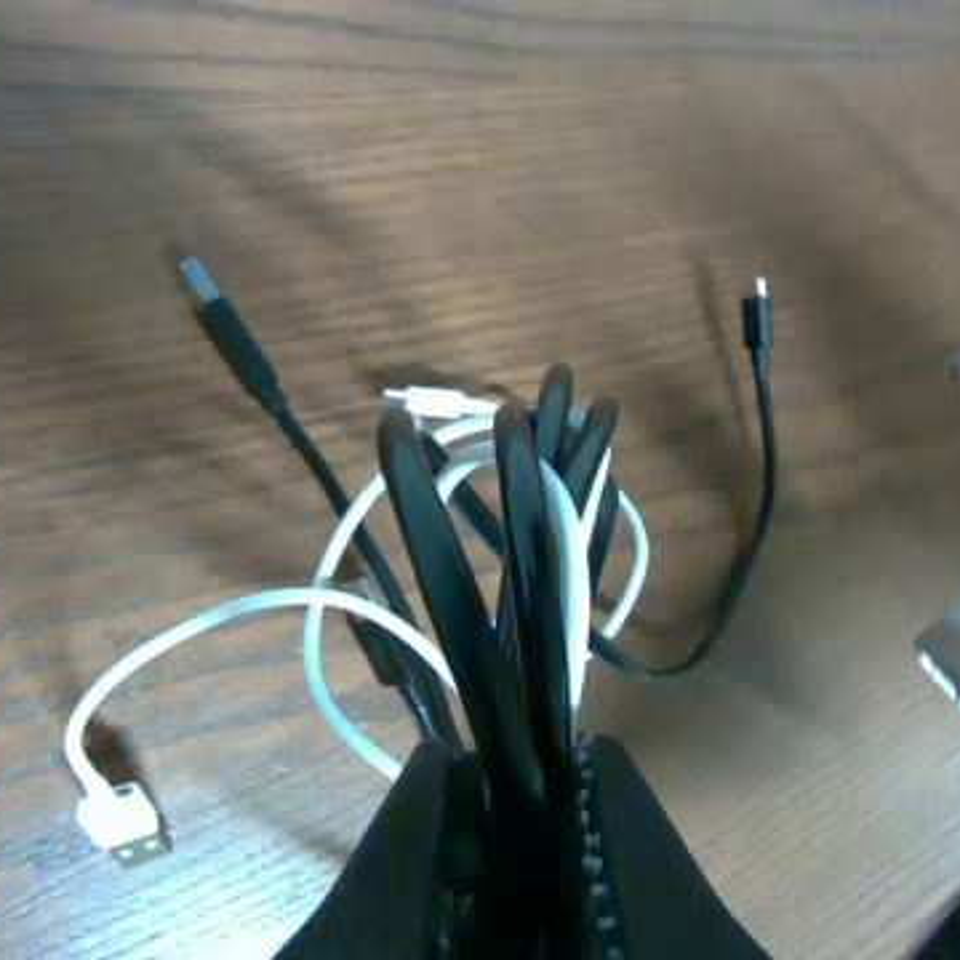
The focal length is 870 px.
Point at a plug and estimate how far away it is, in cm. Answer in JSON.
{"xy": [118, 814], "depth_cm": 21.5}
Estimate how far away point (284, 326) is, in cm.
25.2
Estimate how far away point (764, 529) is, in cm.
32.6
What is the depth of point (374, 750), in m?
0.25
